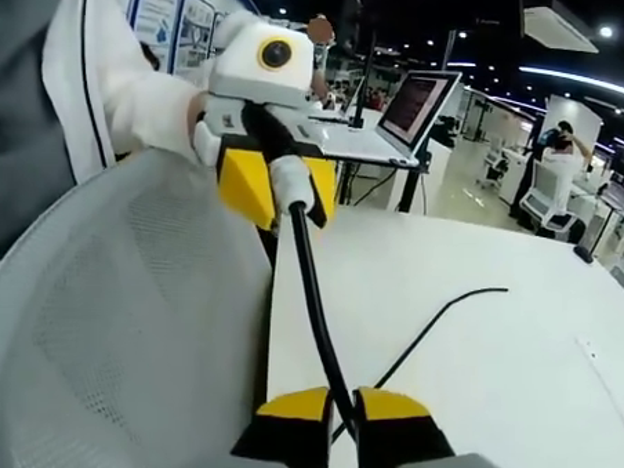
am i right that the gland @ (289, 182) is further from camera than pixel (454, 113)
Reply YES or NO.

NO

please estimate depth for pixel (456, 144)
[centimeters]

I'd say 530.1 cm.

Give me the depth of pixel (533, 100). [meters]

Estimated at 4.285 m.

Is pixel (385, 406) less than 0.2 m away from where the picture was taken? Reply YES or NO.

YES

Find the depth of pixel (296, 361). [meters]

I'd say 0.320 m.

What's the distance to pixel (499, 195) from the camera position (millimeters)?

I'd estimate 3962 mm.

